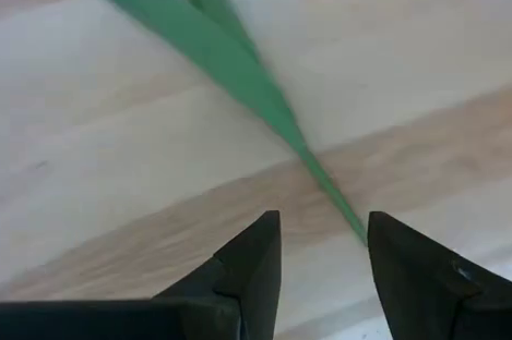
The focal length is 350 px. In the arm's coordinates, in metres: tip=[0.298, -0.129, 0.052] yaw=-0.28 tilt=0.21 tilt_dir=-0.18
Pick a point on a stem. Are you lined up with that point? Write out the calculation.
Stem: at (316, 173)
Going straight down, the gripper lands at: (288, 168)
Offset right in the picture ≈ 0.014 m
Offset up in the picture ≈ -0.004 m
Picture right, in the arm's axes = (cos(yaw), sin(yaw)) = (cos(-0.28), sin(-0.28)) = (0.961, -0.276)
Picture up, in the arm's axes = (-sin(yaw), cos(yaw)) = (0.276, 0.961)
Move = offset right × picture right + offset up × picture up = 0.014 × (0.961, -0.276) + (-0.004) × (0.276, 0.961) = (0.012, -0.008) m
New position = tip + move = (0.298, -0.129) + (0.012, -0.008) = (0.310, -0.137) m
Distance to move = √(0.012² + (-0.008)²) = 0.014 m
Lined up (within 0.02 m)? 0.014 < 0.02, so yes
